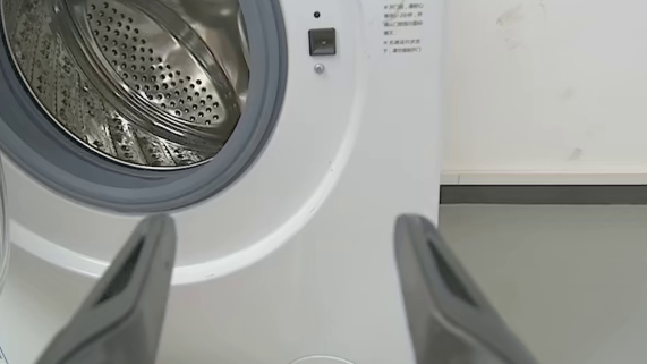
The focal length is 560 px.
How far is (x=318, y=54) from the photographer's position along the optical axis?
1.554 feet

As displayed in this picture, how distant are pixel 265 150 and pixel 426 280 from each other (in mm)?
437

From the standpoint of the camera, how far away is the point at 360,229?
0.52 m

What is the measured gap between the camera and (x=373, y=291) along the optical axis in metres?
0.56

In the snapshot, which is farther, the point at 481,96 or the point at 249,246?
the point at 481,96

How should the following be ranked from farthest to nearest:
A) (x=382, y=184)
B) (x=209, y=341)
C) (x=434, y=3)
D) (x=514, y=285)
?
(x=514, y=285) > (x=209, y=341) > (x=382, y=184) > (x=434, y=3)

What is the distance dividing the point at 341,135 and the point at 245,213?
0.13m

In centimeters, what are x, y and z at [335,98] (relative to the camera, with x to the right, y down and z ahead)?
(0.9, -7.3, 48.7)

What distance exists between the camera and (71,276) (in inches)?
23.57

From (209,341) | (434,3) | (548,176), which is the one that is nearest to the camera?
(434,3)

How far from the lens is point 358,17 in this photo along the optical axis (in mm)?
446

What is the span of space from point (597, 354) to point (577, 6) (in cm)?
56.2

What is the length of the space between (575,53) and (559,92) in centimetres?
7.0

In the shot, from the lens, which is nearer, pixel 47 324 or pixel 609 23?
pixel 47 324

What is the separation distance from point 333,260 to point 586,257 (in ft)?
2.02

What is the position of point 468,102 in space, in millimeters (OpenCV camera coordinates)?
(266, -148, 1067)

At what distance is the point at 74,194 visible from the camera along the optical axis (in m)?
0.57

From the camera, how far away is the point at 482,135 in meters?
1.09

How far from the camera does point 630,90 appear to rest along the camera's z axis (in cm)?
102.0

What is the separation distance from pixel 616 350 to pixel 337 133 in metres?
0.56

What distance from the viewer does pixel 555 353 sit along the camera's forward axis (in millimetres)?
789

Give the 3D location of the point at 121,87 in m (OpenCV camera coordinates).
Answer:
(-0.338, -0.158, 0.912)

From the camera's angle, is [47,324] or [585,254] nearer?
[47,324]
